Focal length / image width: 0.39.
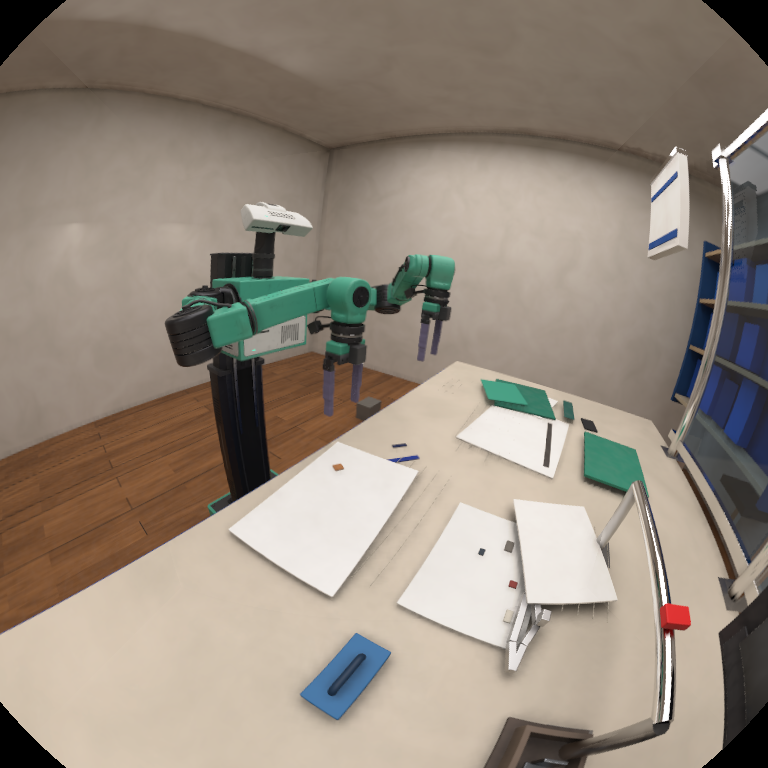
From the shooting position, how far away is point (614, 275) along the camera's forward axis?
79.90 inches

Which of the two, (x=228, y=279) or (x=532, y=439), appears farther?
(x=532, y=439)

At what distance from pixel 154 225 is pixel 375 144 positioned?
8.519 ft

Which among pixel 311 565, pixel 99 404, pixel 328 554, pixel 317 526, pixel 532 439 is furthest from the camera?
pixel 99 404

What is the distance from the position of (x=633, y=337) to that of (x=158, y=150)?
4544mm

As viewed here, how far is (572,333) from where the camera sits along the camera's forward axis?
2399mm

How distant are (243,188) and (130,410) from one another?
2.431m

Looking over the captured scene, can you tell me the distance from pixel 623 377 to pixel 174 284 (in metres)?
4.265

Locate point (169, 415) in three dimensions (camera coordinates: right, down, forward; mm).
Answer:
(-1826, 268, 2097)

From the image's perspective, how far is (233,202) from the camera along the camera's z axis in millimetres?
2374

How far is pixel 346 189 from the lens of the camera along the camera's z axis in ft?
10.398

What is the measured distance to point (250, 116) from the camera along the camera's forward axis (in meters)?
2.004

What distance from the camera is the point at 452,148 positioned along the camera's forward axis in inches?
94.81

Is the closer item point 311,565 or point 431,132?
point 311,565

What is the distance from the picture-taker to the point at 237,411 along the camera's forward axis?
0.958 meters

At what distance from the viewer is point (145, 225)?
1719 mm

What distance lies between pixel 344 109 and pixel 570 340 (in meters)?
3.126

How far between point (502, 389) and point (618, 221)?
2.245m

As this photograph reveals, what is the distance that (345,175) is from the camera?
10.220ft

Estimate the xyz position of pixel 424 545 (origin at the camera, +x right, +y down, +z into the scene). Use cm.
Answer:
(7.8, 31.3, 52.1)

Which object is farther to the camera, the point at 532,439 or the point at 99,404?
the point at 99,404

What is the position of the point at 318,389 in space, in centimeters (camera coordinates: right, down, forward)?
(-65.7, 5.5, 296.5)

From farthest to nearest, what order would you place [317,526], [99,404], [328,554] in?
[99,404] > [317,526] > [328,554]
